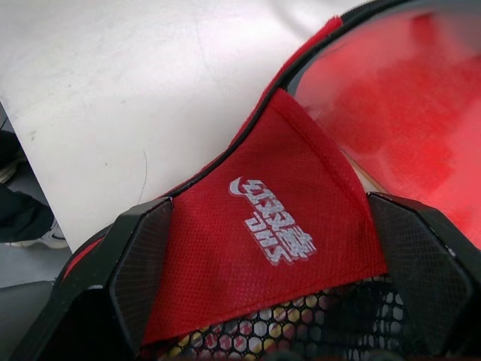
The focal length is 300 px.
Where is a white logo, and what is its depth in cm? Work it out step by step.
Pixel: (281, 240)
Edge pixels: (231, 182), (298, 258)
Apparent size = √((298 - 231)² + (258 - 182)²) = 101 px
True size ≈ 3.5 cm
Depth = focal length · true size / apparent size = 300 · 3.5 / 101 = 10.4 cm
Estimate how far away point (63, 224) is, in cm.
12.4
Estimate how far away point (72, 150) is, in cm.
13.8
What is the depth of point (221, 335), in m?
0.083
